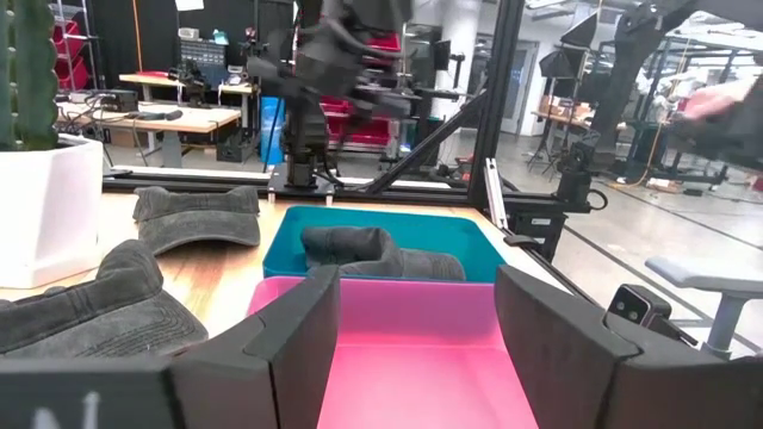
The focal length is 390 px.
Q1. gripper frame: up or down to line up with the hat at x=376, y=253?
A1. down

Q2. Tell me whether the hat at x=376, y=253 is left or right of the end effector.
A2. left

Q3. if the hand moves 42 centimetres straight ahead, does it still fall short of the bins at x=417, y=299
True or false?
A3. false

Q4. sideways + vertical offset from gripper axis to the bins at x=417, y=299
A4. right by 2.1 centimetres; down by 14.5 centimetres

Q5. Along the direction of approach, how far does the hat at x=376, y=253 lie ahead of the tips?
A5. roughly 27.7 centimetres

